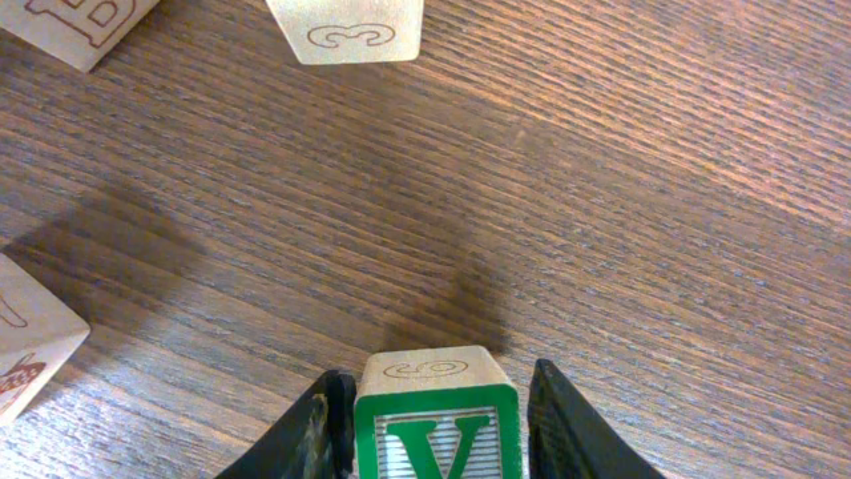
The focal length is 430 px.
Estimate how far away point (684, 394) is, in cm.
11.4
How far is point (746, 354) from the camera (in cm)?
11.6
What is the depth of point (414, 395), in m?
0.08
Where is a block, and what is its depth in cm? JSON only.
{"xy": [435, 405], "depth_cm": 7.8}
